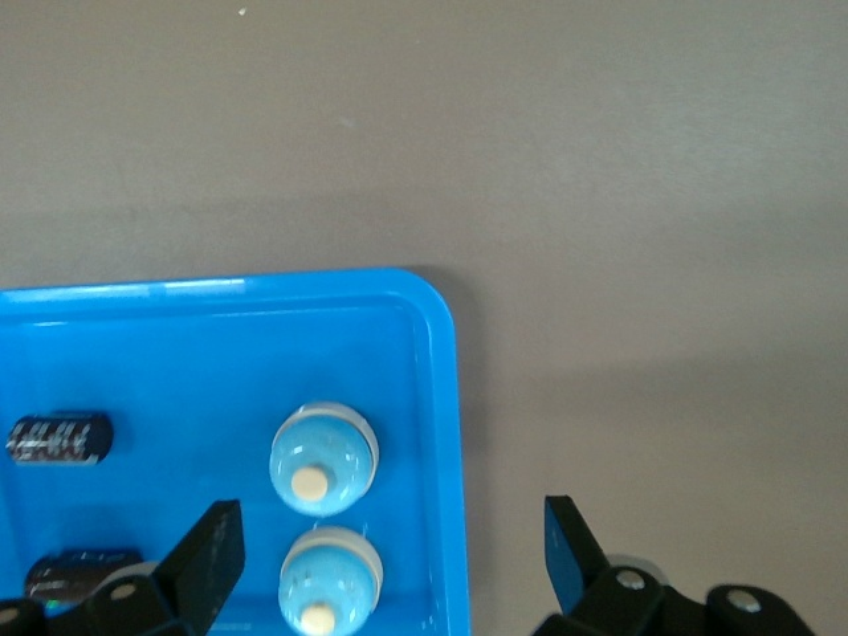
In m, what are the coordinates of the bells in a camera-aligned frame (x right, y down, z forward) whose origin is the gripper's fingertip point?
-0.046, 0.017, 0.120
If the gripper's fingertips are the origin and the axes are the camera's (x right, y down, z forward), what are the capacitor's coordinates in m?
-0.205, 0.010, 0.134
